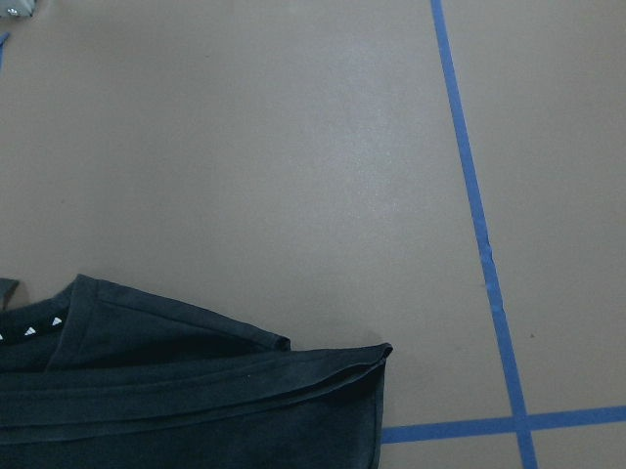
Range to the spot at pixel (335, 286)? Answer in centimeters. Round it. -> About 34 centimeters
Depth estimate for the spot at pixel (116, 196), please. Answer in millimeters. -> About 354 millimeters
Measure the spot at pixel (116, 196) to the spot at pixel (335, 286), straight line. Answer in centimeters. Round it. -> About 18 centimeters
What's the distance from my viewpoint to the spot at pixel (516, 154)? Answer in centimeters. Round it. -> About 38 centimeters
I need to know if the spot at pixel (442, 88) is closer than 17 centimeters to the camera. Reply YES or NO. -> NO
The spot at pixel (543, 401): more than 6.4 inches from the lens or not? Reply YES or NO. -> YES
